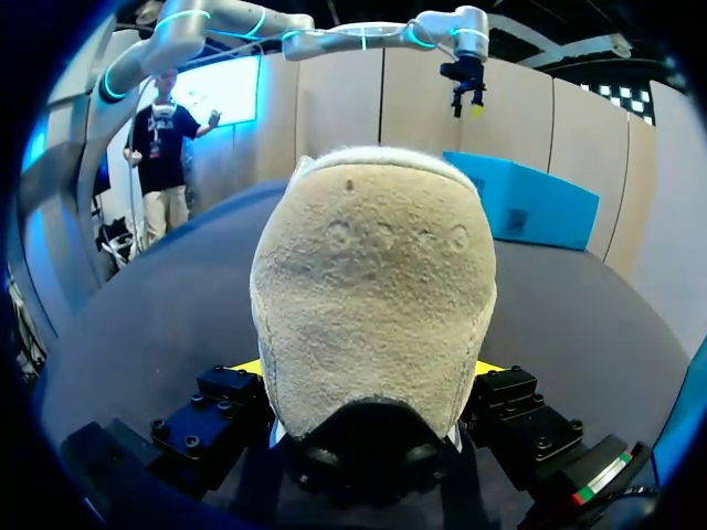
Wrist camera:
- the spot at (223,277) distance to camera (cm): 22.5
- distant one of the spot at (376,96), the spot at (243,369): spot at (376,96)
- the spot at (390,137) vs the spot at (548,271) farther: spot at (390,137)
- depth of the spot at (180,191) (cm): 108.8
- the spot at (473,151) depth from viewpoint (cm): 155.0
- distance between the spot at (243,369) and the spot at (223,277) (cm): 18.3
